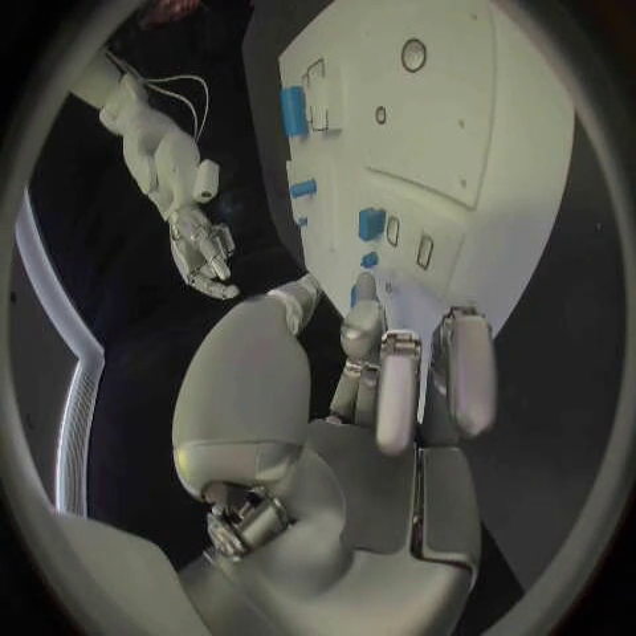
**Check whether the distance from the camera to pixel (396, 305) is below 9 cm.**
No.

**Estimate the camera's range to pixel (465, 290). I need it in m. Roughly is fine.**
0.11

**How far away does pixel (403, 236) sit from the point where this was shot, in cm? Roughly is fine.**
15

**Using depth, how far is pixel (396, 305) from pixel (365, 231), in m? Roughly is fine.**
0.08

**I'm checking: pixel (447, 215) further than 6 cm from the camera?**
Yes.

